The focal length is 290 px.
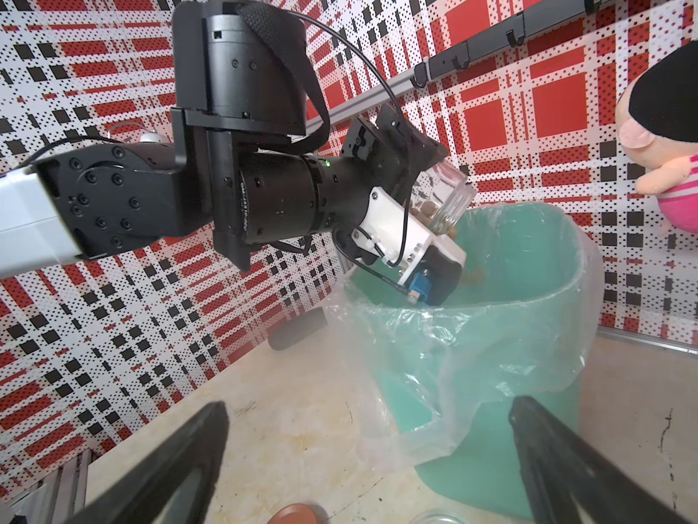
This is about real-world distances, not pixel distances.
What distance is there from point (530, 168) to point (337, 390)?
1.651ft

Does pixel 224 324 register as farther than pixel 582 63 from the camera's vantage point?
Yes

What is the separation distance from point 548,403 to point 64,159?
1.087 ft

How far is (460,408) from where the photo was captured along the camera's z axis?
222 mm

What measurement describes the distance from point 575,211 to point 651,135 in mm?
202

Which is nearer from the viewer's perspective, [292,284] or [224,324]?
[224,324]

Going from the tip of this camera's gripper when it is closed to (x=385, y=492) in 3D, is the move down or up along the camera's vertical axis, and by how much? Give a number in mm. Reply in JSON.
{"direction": "down", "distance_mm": 222}

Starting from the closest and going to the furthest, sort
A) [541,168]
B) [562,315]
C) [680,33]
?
1. [562,315]
2. [680,33]
3. [541,168]

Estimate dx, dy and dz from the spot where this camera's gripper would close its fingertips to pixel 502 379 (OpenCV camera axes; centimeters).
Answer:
(10.1, 2.7, 10.4)

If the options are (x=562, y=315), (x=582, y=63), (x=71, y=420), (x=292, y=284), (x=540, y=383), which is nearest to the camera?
(x=562, y=315)

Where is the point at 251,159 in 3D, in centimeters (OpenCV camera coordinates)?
(-5.9, -5.9, 18.2)

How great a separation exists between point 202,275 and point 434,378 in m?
0.70

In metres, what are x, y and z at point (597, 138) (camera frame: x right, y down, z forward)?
(0.358, -0.165, 0.396)

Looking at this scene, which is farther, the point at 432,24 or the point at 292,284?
the point at 292,284

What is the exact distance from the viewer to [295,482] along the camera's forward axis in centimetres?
42.8

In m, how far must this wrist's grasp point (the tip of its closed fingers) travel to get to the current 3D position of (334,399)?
0.48

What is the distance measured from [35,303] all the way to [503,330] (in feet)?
2.62

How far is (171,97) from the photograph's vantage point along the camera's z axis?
0.68 metres

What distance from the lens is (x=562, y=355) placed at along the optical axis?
18.5cm

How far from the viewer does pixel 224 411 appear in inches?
3.99

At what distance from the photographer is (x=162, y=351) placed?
0.72 m

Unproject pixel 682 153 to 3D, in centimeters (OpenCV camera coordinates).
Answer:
(33.6, -10.1, 27.1)

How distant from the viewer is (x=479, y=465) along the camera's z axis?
10.69 inches

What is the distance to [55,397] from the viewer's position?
62.1 cm

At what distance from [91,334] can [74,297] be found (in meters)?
0.08

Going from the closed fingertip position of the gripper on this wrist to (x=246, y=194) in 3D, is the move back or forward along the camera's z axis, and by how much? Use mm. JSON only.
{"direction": "forward", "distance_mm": 82}

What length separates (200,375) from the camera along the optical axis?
78.0 cm
